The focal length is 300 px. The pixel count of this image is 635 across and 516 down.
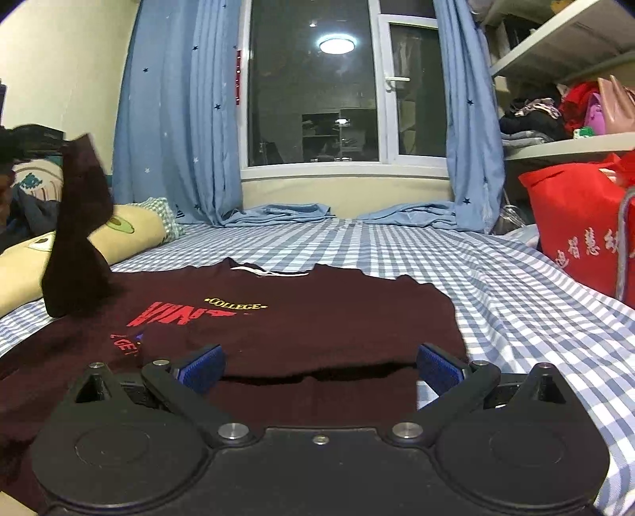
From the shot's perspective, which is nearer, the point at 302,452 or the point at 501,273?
the point at 302,452

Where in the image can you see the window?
[314,86]

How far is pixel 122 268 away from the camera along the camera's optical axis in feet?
2.392

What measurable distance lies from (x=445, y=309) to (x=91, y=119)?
6.928ft

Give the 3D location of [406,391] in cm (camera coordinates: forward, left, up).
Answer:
(22.4, -7.0, -9.8)

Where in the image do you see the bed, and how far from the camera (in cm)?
(516,285), 50.5 cm

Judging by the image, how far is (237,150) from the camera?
1.474 meters

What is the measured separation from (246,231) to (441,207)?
36.60 inches

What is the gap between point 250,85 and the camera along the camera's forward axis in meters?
1.559

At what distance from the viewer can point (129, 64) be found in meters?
1.313

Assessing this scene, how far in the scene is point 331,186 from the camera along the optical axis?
156.6 cm

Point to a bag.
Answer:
(579, 226)

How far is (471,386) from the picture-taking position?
73 mm

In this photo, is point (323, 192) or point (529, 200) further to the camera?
point (323, 192)

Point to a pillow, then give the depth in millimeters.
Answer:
(120, 235), 812 millimeters

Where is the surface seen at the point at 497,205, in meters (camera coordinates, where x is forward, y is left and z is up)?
(1.092, -0.754, 0.292)

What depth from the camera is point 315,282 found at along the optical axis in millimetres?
549

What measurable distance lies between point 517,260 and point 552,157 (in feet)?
1.949

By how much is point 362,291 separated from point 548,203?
0.509m

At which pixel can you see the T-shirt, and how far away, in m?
(301,324), 0.380 m

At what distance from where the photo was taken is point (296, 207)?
154.6 centimetres

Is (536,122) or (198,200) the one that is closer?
(536,122)
